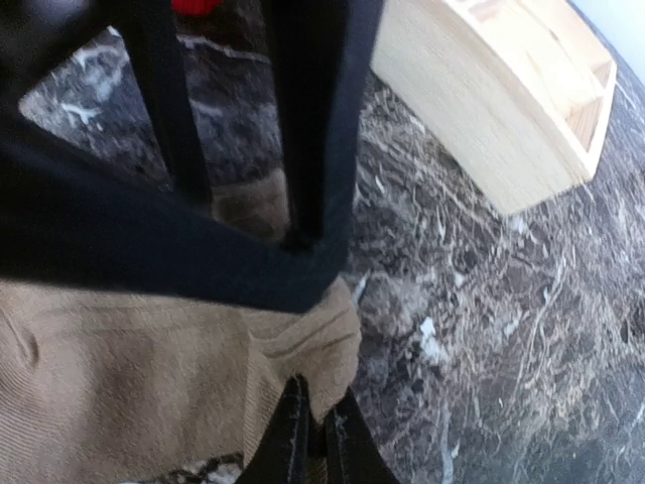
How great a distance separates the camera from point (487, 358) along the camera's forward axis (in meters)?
0.127

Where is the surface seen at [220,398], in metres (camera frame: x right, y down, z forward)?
(-0.027, 0.046, 0.092)

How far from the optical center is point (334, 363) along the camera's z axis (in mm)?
81

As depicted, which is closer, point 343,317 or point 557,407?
point 343,317

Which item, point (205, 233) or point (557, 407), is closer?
point (205, 233)

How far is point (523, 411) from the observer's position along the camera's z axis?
0.127 m

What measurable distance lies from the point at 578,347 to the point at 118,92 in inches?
9.98

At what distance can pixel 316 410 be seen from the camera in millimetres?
70

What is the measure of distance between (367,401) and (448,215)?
81mm

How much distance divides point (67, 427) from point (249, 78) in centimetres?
13.9

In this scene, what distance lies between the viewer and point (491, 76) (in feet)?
0.342

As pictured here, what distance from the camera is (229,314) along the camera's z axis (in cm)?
9.9

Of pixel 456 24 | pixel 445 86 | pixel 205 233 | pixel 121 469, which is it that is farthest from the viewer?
pixel 445 86

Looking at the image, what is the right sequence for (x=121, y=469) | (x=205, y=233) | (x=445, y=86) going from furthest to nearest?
(x=445, y=86)
(x=121, y=469)
(x=205, y=233)

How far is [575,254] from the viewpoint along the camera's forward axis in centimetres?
16.0

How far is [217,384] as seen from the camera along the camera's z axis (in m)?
0.093

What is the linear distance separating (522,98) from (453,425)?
12.6 centimetres

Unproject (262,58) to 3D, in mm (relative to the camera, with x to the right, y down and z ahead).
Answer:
(-21, -77, 130)

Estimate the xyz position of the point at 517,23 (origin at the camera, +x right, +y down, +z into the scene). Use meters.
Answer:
(0.153, -0.163, 0.190)

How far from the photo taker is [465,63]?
10.8 cm

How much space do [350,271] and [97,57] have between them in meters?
0.135

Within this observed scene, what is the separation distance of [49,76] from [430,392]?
0.199m

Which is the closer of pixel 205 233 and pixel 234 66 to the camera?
pixel 205 233
